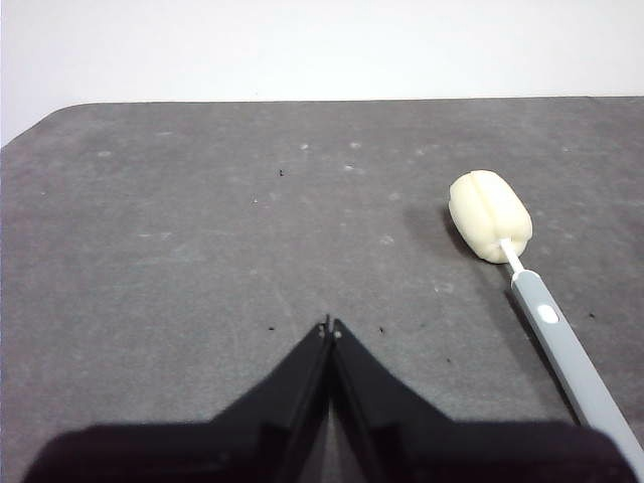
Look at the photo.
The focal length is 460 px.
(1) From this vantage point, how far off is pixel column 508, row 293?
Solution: Maybe 33.4 cm.
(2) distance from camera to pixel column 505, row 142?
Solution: Around 58.9 cm.
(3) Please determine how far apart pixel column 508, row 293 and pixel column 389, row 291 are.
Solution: approx 8.6 cm
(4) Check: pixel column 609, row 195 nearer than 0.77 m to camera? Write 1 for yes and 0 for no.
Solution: 1
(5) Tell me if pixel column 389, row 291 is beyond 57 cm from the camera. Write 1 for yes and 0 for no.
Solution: 0
